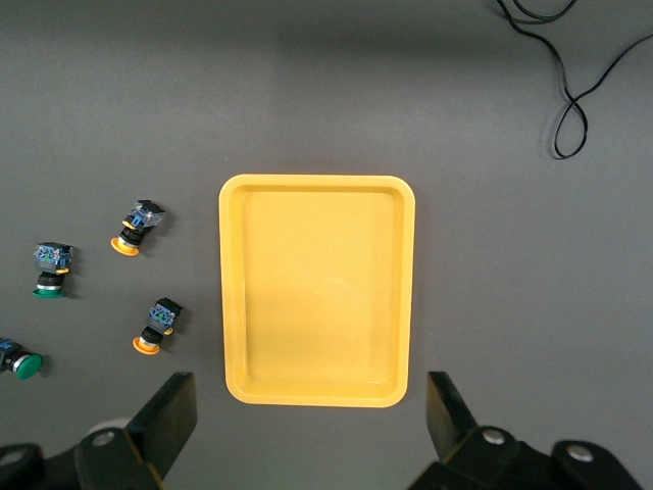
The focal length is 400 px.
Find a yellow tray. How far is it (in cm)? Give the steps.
Position in the image: (317, 290)
Edge pixels: (316, 175), (316, 405)
Apparent span = 405 - 175 = 230 px
Physical span ≈ 33.7 cm
Depth = focal length × physical span / apparent span = 400 × 33.7 / 230 = 58.6 cm
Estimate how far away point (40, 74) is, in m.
0.555
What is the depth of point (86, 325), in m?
0.612
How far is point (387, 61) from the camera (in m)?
0.533
